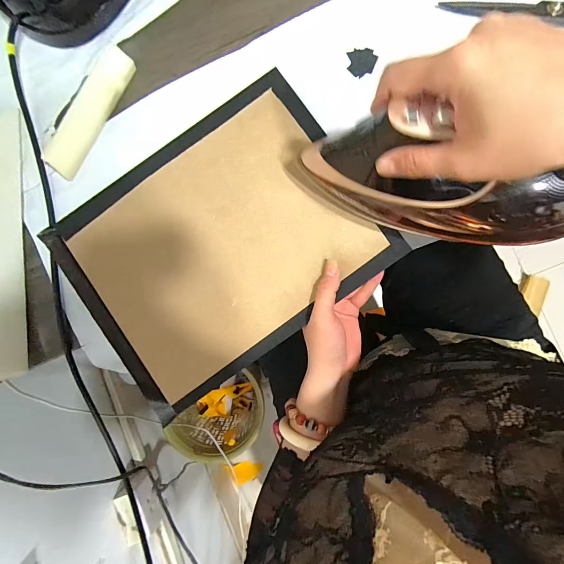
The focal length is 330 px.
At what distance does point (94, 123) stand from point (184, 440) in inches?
29.43

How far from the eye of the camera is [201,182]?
360mm

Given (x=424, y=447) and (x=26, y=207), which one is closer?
(x=424, y=447)

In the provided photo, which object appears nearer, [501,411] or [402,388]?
[501,411]

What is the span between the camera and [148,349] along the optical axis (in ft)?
1.144

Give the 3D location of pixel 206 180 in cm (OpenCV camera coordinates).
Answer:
(-8.4, -11.2, 36.1)

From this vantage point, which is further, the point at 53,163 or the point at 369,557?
the point at 53,163

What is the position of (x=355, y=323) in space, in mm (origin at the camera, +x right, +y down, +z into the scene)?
(87, 49, 384)

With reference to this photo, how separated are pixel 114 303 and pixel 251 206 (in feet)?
0.594

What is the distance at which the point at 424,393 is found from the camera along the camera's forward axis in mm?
261

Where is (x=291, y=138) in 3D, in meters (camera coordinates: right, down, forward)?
(0.010, -0.156, 0.353)

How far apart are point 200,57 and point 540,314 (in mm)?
1158

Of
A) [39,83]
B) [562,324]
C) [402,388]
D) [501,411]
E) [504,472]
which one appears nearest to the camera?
[504,472]

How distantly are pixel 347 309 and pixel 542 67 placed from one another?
0.882ft

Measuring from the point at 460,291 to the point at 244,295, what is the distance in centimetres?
31.2

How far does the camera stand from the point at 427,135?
20.4 centimetres

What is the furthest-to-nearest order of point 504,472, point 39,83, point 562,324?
point 562,324, point 39,83, point 504,472

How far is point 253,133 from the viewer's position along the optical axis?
35.6 centimetres

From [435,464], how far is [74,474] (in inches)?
23.37

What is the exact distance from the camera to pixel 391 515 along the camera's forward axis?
19.1 centimetres

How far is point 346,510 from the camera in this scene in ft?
0.676

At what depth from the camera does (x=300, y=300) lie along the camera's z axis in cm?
34.4

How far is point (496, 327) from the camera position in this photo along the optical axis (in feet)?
1.454
